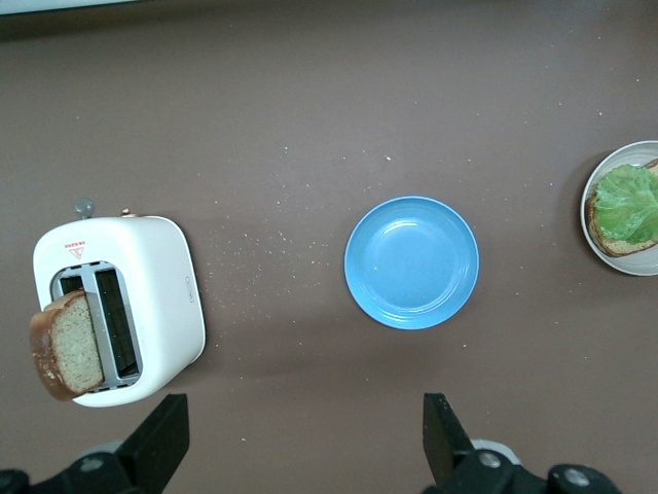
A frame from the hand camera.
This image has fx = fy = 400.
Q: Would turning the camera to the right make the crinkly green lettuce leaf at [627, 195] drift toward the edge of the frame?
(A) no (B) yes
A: (A) no
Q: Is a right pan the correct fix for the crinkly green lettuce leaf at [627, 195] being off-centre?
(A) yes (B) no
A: (A) yes
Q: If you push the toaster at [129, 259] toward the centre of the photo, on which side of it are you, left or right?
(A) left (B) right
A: (A) left
